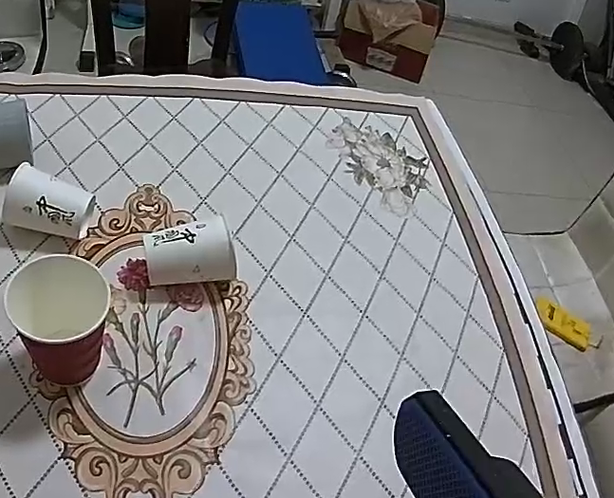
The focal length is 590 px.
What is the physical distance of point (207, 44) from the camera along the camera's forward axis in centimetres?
199.3

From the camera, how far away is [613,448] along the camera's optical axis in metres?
1.310

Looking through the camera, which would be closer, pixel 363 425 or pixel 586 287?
pixel 363 425

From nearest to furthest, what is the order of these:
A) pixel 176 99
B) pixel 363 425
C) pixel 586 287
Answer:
pixel 363 425, pixel 176 99, pixel 586 287

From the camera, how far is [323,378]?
58.0 cm

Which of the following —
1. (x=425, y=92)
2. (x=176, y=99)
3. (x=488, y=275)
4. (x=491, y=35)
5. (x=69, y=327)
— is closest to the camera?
(x=69, y=327)

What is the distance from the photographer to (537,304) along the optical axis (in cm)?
112.3

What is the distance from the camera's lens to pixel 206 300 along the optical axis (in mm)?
606

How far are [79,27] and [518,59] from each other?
2.228m

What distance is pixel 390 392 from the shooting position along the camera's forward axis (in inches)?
23.08

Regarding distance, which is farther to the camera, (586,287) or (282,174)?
(586,287)

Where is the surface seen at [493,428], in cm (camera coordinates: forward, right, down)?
(58.6, 20.8, 18.7)

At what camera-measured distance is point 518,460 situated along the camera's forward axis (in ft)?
1.861

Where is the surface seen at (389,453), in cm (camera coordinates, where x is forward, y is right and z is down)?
(54.1, 8.7, 19.5)

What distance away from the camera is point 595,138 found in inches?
100.37

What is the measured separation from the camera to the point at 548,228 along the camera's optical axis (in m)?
1.991

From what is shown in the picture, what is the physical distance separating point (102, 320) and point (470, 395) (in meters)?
0.393

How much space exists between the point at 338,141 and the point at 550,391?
17.55 inches

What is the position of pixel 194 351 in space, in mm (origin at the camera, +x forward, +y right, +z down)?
(563, -109, 101)

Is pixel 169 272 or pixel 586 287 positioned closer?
pixel 169 272

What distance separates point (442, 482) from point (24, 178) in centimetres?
57.5

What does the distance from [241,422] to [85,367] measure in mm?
152

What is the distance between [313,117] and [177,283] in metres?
0.380
